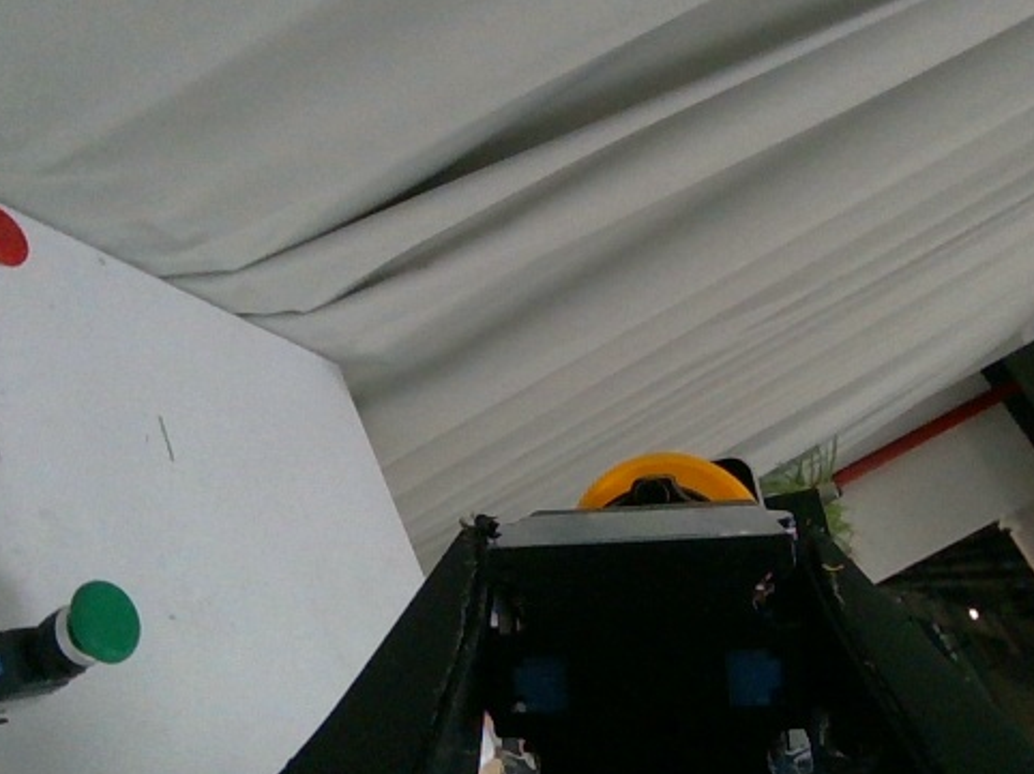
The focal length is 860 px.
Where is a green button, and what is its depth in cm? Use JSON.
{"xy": [104, 618], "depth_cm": 37.9}
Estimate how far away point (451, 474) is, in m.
1.233
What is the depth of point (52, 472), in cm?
49.9
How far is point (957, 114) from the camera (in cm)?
95.2
